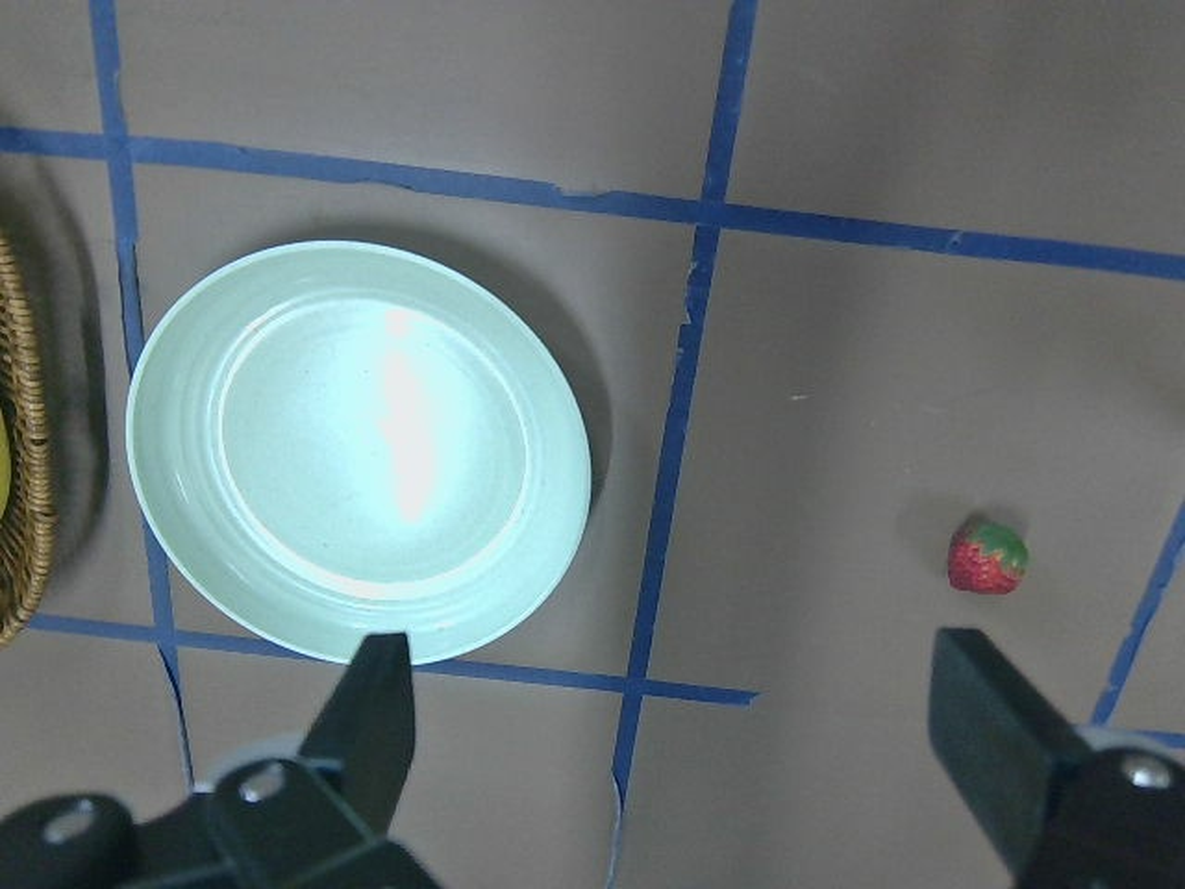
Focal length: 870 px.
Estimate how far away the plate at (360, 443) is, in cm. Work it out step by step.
Physical span ≈ 19.4 cm
Edges: (128, 451), (587, 451)
Apparent span = 587 - 128 = 459 px
Distance = focal length · physical span / apparent span = 870 · 19.4 / 459 = 36.8 cm
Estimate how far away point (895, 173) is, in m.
0.340
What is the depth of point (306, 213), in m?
0.350
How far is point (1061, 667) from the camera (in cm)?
42.9
